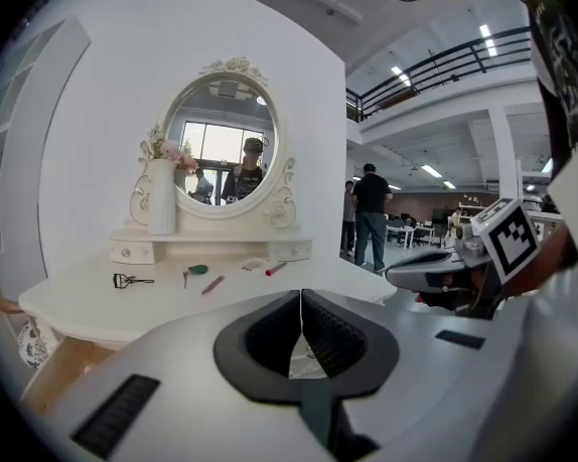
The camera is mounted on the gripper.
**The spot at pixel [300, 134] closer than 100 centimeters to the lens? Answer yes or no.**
Yes.

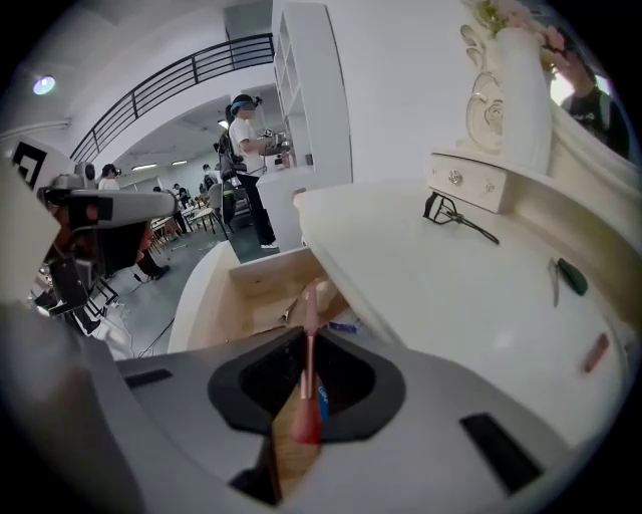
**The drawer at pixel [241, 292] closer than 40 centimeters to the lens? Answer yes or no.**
Yes.

